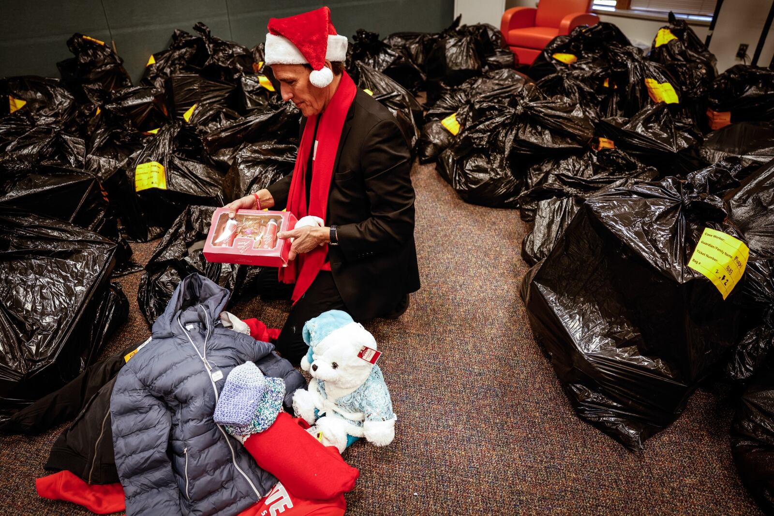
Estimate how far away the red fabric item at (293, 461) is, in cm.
111.4
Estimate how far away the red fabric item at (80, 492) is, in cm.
118.3
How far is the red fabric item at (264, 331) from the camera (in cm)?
162.3
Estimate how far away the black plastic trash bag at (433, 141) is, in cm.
287.5
